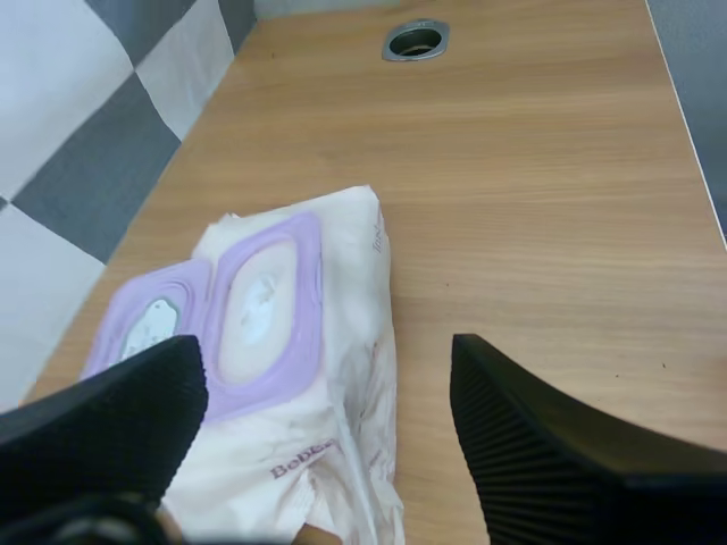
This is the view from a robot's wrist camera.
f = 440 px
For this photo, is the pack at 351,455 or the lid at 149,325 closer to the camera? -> The pack.
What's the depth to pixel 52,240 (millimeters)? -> 337 mm.
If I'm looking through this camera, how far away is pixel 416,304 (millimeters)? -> 288 mm.
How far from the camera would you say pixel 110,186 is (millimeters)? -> 382 mm.
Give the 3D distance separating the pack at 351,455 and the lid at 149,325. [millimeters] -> 133 mm.
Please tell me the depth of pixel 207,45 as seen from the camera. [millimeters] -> 487 mm.
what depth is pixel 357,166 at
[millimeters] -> 378 mm.
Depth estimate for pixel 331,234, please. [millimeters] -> 245 mm.
